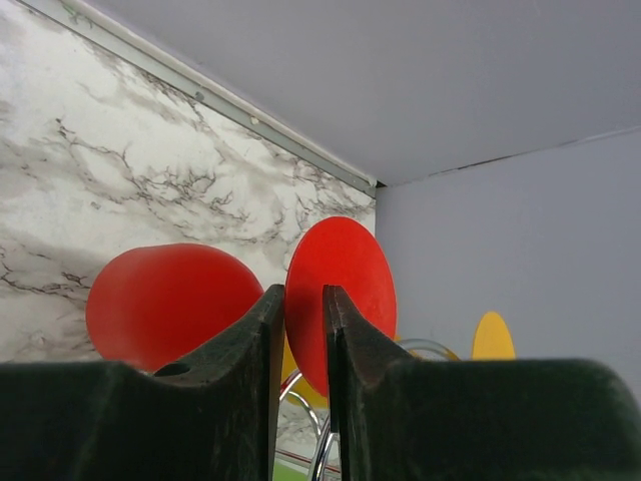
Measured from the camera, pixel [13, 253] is 273 mm away.
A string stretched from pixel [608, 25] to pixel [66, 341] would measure 514 mm.
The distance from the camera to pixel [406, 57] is 392 mm.
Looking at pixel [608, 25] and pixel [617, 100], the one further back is pixel [617, 100].
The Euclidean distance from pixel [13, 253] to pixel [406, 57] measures 376 mm.
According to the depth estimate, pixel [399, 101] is 464 mm from the camera.
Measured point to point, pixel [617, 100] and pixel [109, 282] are 531 mm apart.
